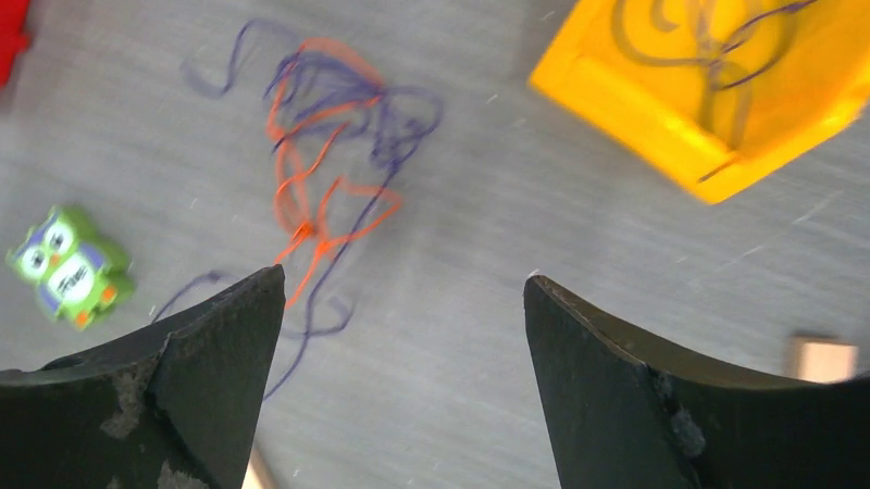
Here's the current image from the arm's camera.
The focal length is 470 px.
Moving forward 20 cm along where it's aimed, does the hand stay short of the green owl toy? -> no
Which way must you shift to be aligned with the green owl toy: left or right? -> left
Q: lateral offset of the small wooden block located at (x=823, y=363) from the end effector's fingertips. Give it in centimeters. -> 23.5 to the right
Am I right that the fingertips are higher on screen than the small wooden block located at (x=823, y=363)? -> yes
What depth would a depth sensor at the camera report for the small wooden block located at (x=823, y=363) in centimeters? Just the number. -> 26.2
